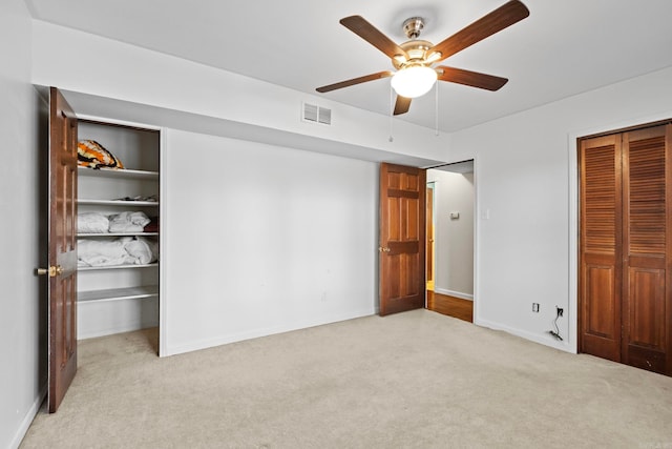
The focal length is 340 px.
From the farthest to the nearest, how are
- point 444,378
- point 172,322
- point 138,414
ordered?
point 172,322 > point 444,378 > point 138,414

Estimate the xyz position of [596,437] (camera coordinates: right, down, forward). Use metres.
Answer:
(1.49, 1.22, 1.96)

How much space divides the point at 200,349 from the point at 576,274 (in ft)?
12.2

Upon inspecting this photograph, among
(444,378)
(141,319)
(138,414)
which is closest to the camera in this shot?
(138,414)

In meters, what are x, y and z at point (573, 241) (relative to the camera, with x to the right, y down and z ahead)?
(2.31, 0.16, 3.32)

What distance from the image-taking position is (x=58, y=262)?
2182 mm

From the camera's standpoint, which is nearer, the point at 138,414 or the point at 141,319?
the point at 138,414

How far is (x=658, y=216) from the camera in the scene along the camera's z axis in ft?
9.27

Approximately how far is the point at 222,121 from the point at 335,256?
2.11 metres

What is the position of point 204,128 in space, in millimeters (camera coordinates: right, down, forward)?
(-1219, -884, 3164)

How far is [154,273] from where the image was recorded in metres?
3.83

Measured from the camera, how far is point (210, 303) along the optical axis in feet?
11.2

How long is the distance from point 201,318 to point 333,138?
2229 mm

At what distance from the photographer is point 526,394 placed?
2443 mm

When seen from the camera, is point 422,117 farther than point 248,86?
Yes

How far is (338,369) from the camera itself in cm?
285

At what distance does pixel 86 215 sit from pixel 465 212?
5.24m

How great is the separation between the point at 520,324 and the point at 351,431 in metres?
2.63

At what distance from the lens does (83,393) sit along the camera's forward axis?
7.85 ft

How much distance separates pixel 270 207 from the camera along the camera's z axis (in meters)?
3.77

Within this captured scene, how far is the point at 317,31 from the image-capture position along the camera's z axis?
7.47 feet

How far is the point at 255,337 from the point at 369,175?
2464mm

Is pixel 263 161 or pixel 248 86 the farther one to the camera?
pixel 263 161
